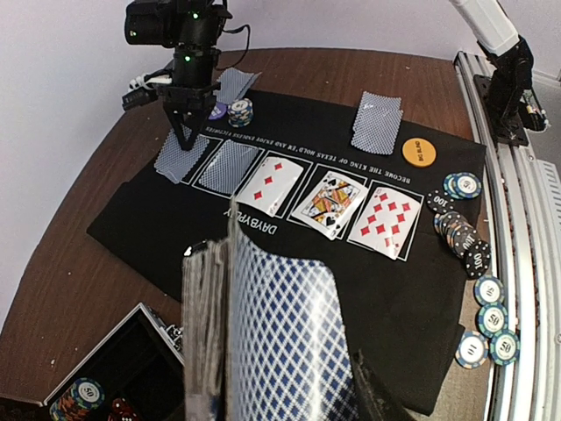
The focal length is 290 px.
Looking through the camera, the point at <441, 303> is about 0.267 m away.
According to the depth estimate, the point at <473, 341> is 0.243 m from the camera.
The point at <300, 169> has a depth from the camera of 0.388 m.
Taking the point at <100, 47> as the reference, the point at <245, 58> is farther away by 0.141 m.
